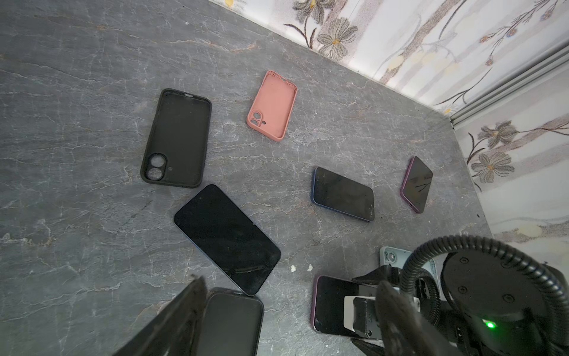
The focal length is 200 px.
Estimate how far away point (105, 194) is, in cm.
24.0
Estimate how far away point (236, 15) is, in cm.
45.5
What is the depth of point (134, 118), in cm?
28.4
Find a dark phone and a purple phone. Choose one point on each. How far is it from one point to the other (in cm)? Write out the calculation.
Dark phone: at (338, 193), depth ≈ 38.1 cm
Purple phone: at (418, 179), depth ≈ 50.8 cm
Difference in the image plane ≈ 23.3 cm
Depth difference = 50.8 - 38.1 = 12.7 cm
Total distance = sqrt(difference in the image plane^2 + depth difference^2) = sqrt(23.3^2 + 12.7^2) = 26.5 cm
